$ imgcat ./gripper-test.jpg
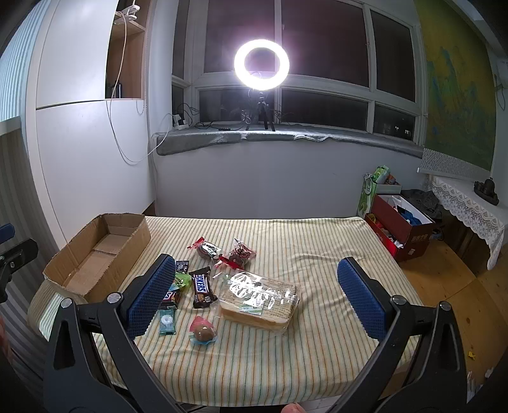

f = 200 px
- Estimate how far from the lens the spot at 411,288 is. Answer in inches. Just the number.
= 10.3
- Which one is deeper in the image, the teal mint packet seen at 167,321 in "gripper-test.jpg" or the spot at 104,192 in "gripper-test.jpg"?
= spot at 104,192 in "gripper-test.jpg"
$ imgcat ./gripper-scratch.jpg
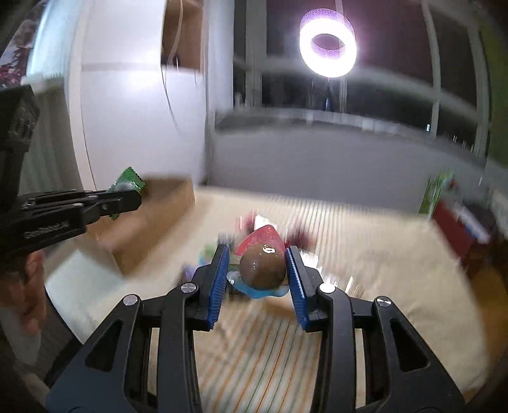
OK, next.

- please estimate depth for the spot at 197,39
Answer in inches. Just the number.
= 25.8
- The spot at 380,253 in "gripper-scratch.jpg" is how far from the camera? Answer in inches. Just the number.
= 11.2
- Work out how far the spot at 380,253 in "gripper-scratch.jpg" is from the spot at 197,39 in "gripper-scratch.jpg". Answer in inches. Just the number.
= 41.6
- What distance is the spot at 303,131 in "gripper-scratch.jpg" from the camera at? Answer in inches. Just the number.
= 29.9
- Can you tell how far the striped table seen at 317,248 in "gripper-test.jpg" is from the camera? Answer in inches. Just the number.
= 16.2
